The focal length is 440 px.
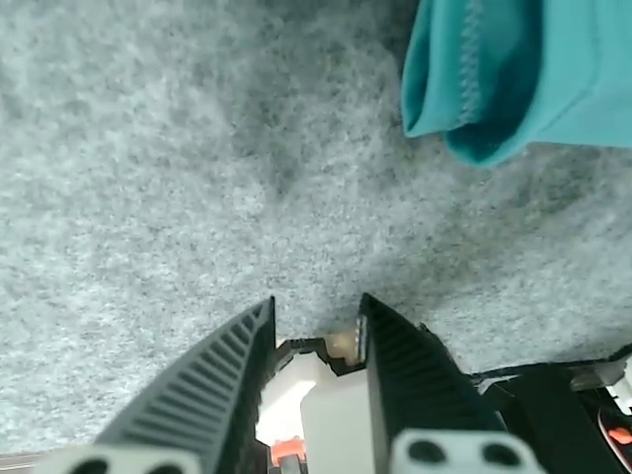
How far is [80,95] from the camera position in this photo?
0.105m

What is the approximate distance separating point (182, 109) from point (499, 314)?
16.9 cm

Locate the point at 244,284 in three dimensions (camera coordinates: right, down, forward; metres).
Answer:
(-0.026, 0.017, 0.162)

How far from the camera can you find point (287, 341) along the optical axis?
0.630 ft

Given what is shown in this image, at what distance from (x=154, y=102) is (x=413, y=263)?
10.8cm

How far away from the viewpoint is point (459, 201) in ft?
0.498

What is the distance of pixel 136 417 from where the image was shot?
0.082m

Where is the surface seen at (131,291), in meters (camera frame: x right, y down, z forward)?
(-0.064, 0.019, 0.156)

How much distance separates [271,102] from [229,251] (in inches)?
2.18

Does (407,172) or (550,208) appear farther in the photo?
(550,208)

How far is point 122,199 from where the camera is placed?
0.128 m

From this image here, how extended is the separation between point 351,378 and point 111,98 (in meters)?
0.143

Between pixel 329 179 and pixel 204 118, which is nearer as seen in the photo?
pixel 204 118

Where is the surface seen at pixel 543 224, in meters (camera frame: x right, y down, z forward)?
(0.086, -0.005, 0.168)

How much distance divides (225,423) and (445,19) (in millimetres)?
96

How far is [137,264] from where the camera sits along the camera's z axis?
0.146 metres

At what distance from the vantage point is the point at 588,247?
183 mm

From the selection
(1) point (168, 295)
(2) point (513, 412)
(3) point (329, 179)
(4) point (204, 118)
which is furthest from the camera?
(2) point (513, 412)

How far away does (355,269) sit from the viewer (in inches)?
6.59

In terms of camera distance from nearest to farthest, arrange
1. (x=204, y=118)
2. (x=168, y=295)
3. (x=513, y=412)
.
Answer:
(x=204, y=118) < (x=168, y=295) < (x=513, y=412)

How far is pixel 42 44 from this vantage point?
0.096m

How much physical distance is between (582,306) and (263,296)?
0.159 metres

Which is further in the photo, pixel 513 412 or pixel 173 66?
pixel 513 412
